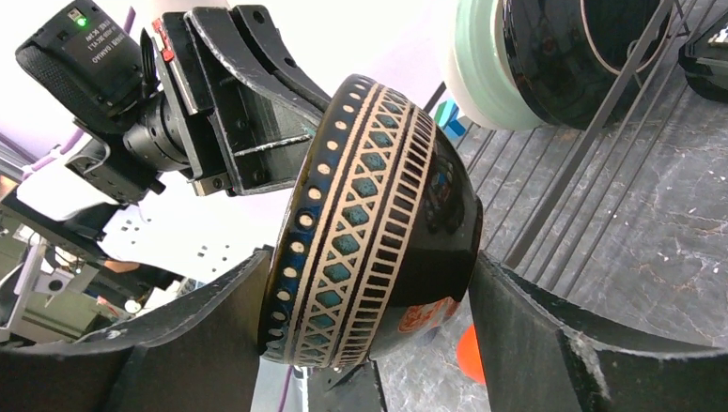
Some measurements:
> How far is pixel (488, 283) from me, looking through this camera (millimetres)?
approximately 113 millimetres
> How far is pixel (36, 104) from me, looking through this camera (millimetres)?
approximately 686 millimetres
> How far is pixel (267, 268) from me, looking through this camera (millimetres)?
approximately 127 millimetres
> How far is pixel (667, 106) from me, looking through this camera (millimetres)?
approximately 369 millimetres
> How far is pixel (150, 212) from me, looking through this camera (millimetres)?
approximately 515 millimetres
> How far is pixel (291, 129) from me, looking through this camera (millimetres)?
approximately 212 millimetres
